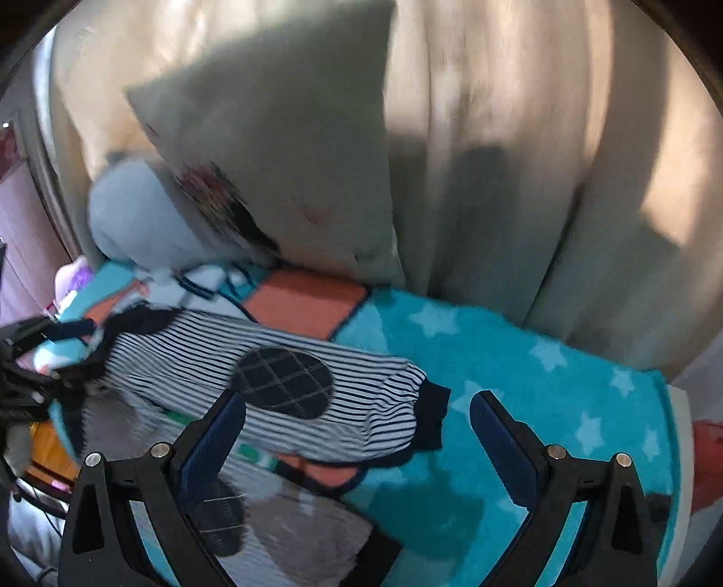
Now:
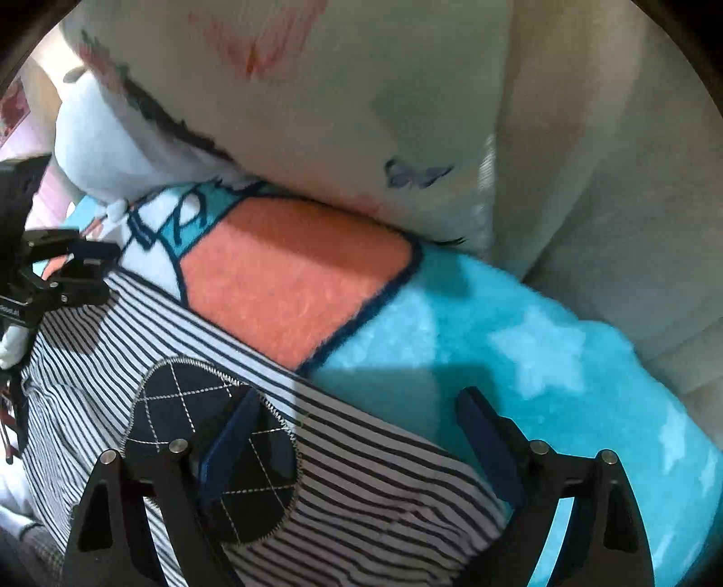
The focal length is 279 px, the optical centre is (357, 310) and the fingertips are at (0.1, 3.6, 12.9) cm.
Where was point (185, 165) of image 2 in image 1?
[226, 247]
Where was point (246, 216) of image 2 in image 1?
[280, 280]
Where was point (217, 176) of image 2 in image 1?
[248, 257]
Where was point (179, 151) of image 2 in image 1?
[224, 237]
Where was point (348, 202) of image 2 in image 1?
[336, 270]
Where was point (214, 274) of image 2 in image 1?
[270, 309]
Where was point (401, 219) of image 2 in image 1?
[361, 276]
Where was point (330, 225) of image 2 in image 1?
[326, 283]
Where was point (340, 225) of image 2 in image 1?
[327, 282]
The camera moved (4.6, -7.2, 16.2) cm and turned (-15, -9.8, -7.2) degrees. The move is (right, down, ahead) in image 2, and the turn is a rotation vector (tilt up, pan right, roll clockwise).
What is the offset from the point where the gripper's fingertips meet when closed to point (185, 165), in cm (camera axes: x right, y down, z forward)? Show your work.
Same point in image 1: (226, 247)
Lens distortion: too large to triangulate
Depth ≈ 18.5 cm
Right of the camera ≈ -15.1 cm
Down from the camera ≈ -12.7 cm
Offset = (right, down, depth) − fingertips = (-15.1, -12.7, 18.5) − (0.1, 3.6, 12.9) = (-15.2, -16.3, 5.6) cm
Between the fingers? no
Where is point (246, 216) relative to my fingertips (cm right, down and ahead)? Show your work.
Same point in image 1: (280, 280)
Lens distortion: too large to triangulate
Depth ≈ 17.3 cm
Right of the camera ≈ -7.6 cm
Down from the camera ≈ -6.5 cm
Offset = (right, down, depth) − fingertips = (-7.6, -6.5, 17.3) − (0.1, 3.6, 12.9) = (-7.7, -10.1, 4.4) cm
Between the fingers? no
